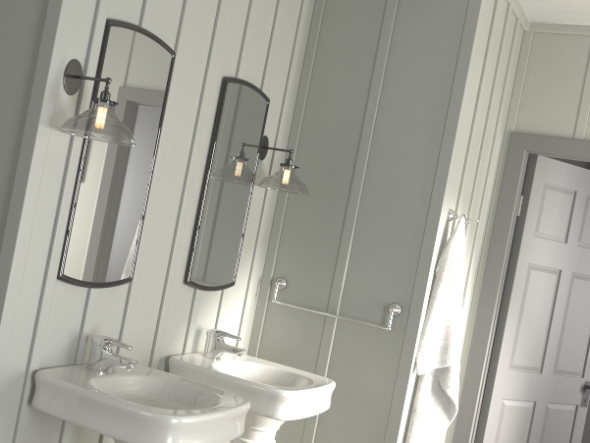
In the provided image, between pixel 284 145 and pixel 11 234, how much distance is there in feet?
5.94

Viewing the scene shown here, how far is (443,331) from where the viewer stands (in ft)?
12.7

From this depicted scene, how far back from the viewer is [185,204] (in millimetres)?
3297

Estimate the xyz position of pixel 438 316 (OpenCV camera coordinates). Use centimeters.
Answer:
(61, 41, 384)

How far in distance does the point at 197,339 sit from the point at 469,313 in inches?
68.3

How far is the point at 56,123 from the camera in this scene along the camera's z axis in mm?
2543

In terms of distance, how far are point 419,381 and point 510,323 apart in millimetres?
1017

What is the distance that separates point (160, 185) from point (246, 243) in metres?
0.82

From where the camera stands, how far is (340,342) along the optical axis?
12.9ft

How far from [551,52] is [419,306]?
1.73 m

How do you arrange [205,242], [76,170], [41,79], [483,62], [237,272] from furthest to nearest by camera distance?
[483,62] → [237,272] → [205,242] → [76,170] → [41,79]

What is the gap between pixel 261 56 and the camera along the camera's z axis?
3693 millimetres

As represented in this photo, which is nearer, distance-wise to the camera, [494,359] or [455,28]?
[455,28]

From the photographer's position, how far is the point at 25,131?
2478 mm

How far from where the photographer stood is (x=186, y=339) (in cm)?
350

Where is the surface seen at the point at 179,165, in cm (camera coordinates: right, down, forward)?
(-43, -21, 323)

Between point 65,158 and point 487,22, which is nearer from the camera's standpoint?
point 65,158

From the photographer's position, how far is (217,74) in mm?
3377

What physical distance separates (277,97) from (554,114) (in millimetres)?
1600

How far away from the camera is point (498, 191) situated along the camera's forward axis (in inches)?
186

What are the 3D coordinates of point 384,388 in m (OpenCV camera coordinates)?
(0.38, 0.72, 3.83)

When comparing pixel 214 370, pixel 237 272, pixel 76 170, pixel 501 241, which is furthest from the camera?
pixel 501 241

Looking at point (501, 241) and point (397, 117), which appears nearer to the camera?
point (397, 117)
